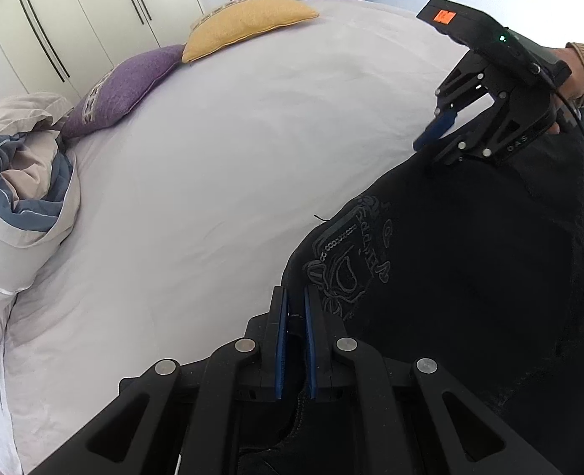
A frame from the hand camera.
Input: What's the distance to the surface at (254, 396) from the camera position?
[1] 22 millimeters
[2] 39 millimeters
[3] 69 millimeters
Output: 3
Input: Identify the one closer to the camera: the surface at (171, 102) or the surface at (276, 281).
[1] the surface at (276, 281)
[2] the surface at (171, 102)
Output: 1
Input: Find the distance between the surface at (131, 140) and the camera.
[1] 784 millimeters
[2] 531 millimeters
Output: 2
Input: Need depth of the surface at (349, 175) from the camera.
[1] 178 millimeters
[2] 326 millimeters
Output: 2
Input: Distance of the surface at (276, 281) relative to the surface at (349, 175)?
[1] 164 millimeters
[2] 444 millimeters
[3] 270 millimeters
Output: 1
